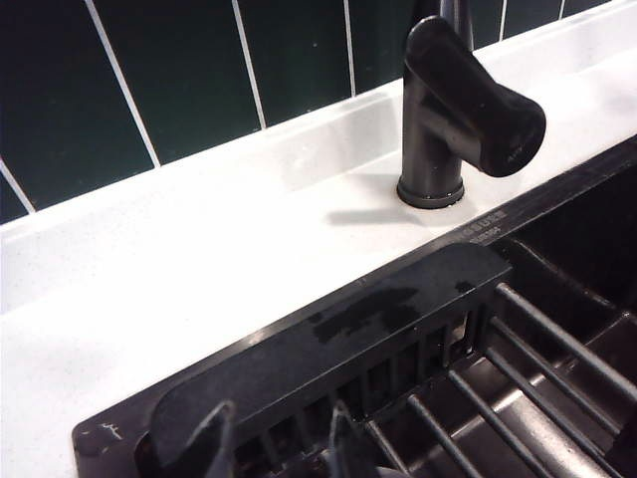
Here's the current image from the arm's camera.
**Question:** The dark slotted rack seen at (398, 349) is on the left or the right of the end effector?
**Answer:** Right

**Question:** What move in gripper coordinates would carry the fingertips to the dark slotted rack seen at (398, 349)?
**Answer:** Right 4.7 cm / down 9.3 cm / forward 12.4 cm

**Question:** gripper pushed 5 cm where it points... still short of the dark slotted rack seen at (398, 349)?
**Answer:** Yes

